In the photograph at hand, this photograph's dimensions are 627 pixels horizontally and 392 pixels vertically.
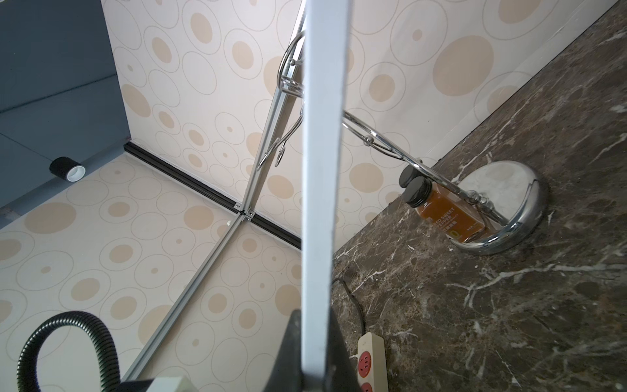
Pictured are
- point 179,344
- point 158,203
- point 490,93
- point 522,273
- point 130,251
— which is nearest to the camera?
point 522,273

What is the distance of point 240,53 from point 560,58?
62.7cm

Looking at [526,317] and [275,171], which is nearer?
[526,317]

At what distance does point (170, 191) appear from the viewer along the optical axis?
2.805 feet

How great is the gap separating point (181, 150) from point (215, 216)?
0.871 feet

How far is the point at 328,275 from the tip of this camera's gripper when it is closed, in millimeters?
56

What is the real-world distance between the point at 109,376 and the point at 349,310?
1.676ft

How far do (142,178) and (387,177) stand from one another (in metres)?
0.890

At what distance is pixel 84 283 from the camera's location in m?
0.609

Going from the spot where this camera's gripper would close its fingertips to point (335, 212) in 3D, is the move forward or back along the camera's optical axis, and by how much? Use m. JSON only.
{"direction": "back", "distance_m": 0.050}

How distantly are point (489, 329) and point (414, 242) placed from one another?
0.712 feet

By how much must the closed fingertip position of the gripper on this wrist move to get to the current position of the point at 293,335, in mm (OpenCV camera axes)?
(-7, -5, -19)

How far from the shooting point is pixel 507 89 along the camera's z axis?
435 millimetres

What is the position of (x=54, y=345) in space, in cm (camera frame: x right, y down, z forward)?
(-62.8, 34.3, 53.2)

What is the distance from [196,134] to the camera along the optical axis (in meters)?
0.752

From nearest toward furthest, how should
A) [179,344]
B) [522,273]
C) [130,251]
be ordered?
[522,273] → [179,344] → [130,251]

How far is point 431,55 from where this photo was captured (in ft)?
1.479

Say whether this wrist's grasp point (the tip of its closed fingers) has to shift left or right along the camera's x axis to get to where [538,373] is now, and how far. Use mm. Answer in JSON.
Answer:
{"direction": "right", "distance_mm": 212}

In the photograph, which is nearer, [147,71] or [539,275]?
[539,275]

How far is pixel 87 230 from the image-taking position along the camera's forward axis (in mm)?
677

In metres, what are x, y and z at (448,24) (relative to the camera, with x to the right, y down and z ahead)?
(0.257, -0.301, 0.414)

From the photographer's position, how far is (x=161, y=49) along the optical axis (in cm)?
59.7

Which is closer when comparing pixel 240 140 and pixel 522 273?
pixel 522 273

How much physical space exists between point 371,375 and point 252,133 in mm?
629

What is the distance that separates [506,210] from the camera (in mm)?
290

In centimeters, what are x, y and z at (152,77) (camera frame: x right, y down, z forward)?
(-48.0, -33.0, 65.9)

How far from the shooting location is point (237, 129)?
2.271ft
